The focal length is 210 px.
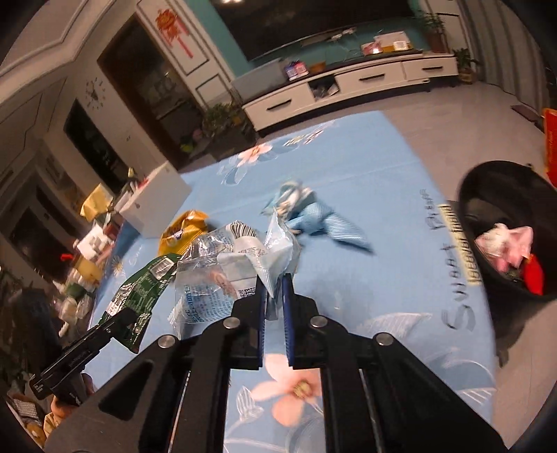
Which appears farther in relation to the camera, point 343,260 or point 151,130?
point 151,130

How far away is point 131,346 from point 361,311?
24.8cm

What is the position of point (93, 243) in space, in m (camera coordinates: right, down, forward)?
(-0.737, 0.069, 0.628)

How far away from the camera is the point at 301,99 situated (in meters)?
1.54

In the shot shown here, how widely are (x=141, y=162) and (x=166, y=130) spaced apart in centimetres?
60.3

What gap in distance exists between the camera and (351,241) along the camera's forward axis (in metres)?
0.23

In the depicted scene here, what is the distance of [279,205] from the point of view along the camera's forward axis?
28.7 cm

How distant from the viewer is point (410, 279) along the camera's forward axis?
175 millimetres

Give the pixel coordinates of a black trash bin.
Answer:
(501,230)

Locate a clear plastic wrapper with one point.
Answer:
(226,275)

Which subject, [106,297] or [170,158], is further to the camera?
[170,158]

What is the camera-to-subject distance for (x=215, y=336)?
0.228ft

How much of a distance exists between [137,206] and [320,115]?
1684mm

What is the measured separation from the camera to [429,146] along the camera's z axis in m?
0.85

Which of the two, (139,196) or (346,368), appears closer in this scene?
(346,368)

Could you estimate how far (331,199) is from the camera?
11.90 inches

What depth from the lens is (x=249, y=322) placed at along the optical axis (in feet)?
0.26

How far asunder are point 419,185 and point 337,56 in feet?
6.25

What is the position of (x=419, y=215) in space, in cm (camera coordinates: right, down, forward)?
(17.0, -1.3, 21.3)

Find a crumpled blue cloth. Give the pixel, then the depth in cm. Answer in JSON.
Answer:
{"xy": [310, 216], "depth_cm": 25.7}
